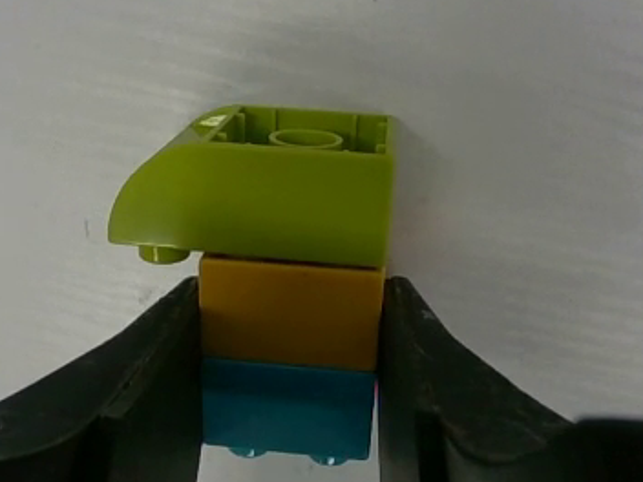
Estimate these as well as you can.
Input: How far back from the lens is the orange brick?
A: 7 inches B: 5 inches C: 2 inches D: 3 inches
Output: B
